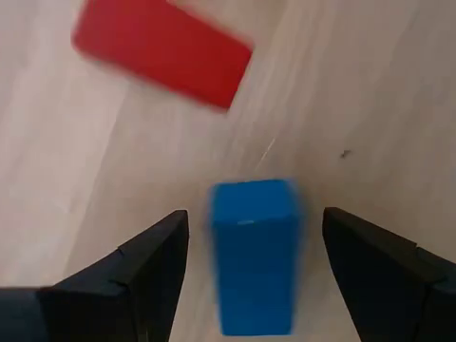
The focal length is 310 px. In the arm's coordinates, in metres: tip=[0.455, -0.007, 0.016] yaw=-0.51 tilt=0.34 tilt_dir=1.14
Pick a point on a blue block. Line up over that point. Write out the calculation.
Blue block: pixel (253, 256)
Spot straight below the gripper: (253, 227)
Error right in the image ≈ 0.000 m
Error up in the image ≈ -0.009 m
Image right, in the arm's axes = (cos(yaw), sin(yaw)) = (cos(-0.51), sin(-0.51)) = (0.873, -0.488)
Image up, in the arm's axes = (-sin(yaw), cos(yaw)) = (0.488, 0.873)
Move = error right × image right + error up × image up = 0.000 × (0.873, -0.488) + (-0.009) × (0.488, 0.873) = (-0.004, -0.008) m
Goal = tip + move = (0.455, -0.007) + (-0.004, -0.008) = (0.451, -0.015) m
Length of the move = √((-0.004)² + (-0.008)²) = 0.009 m
Lined up before moving (within 0.02 m)? 0.009 < 0.02, so yes
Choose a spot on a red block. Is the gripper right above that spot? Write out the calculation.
Red block: pixel (163, 49)
Spot straight below the gripper: (253, 227)
Error right in the image ≈ -0.031 m
Error up in the image ≈ 0.063 m
Image right, in the arm's axes = (cos(yaw), sin(yaw)) = (cos(-0.51), sin(-0.51)) = (0.873, -0.488)
Image up, in the arm's axes = (-sin(yaw), cos(yaw)) = (0.488, 0.873)
Move = error right × image right + error up × image up = -0.031 × (0.873, -0.488) + 0.063 × (0.488, 0.873) = (0.004, 0.070) m
Goal = tip + move = (0.455, -0.007) + (0.004, 0.070) = (0.459, 0.063) m
Length of the move = √(0.004² + 0.070²) = 0.070 m
Lined up (within 0.02 m)? 0.070 ≥ 0.02, so no
